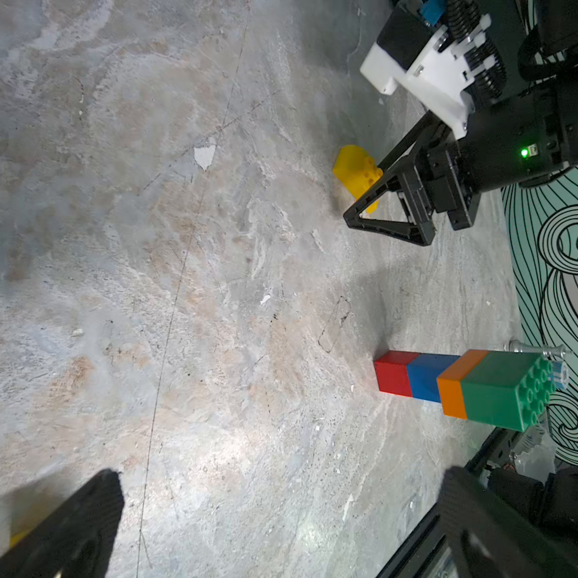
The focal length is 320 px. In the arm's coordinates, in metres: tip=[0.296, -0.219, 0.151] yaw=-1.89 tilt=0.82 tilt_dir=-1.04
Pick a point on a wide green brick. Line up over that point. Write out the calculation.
Wide green brick: pixel (494, 389)
Where the gripper would land: (152, 399)
Offset right in the picture ≈ 0.214 m
Offset up in the picture ≈ 0.001 m
Picture right, in the arm's axes = (cos(yaw), sin(yaw)) = (cos(-1.89), sin(-1.89)) = (-0.314, -0.949)
Picture up, in the arm's axes = (-sin(yaw), cos(yaw)) = (0.949, -0.314)
Move = offset right × picture right + offset up × picture up = 0.214 × (-0.314, -0.949) + 0.001 × (0.949, -0.314) = (-0.066, -0.203) m
New position = tip + move = (0.296, -0.219) + (-0.066, -0.203) = (0.230, -0.422) m
Length of the move = √((-0.066)² + (-0.203)²) = 0.213 m
Already lined up (within 0.02 m)? 0.213 ≥ 0.02, so no
